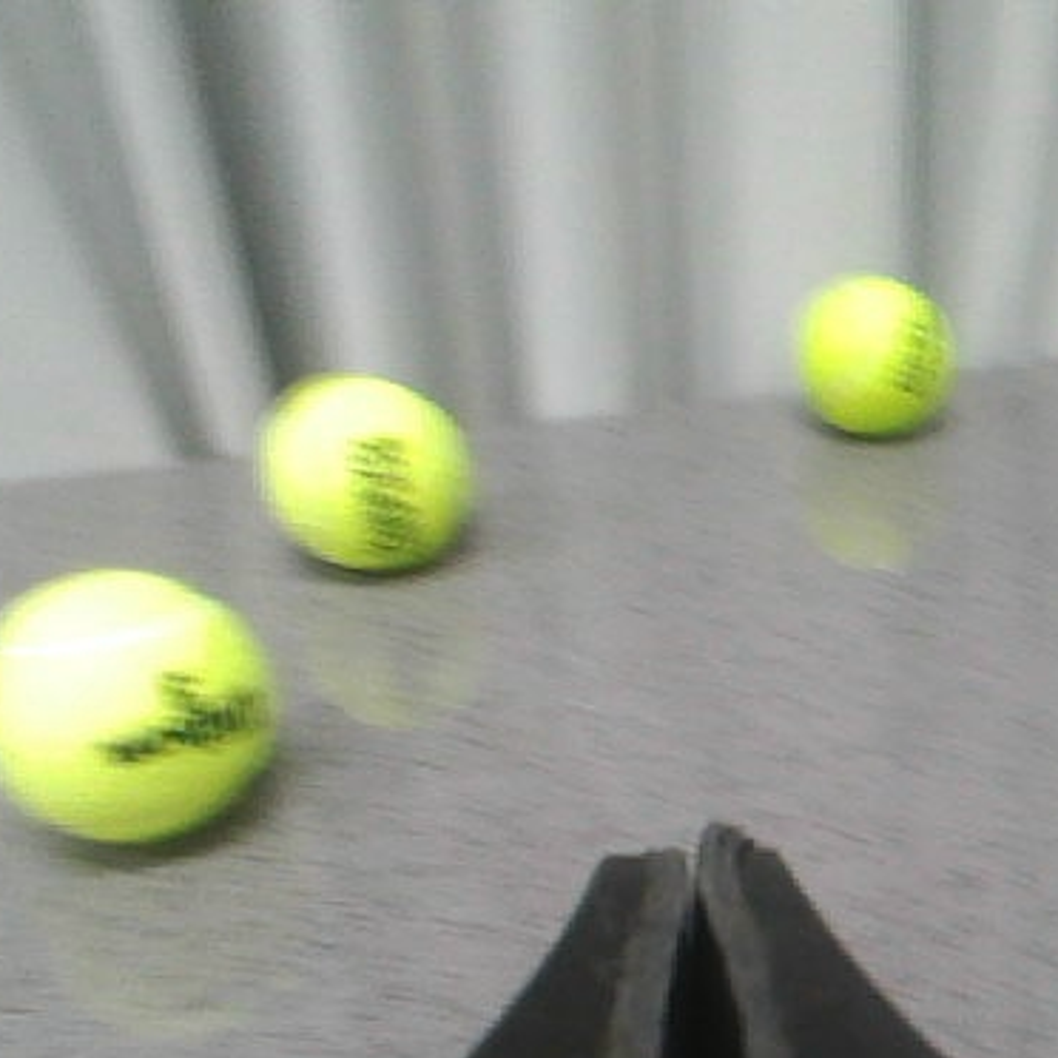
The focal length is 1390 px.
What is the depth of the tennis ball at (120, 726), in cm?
34.5
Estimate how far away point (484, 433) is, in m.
0.637
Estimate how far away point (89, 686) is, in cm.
33.0
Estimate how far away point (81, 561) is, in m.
0.526
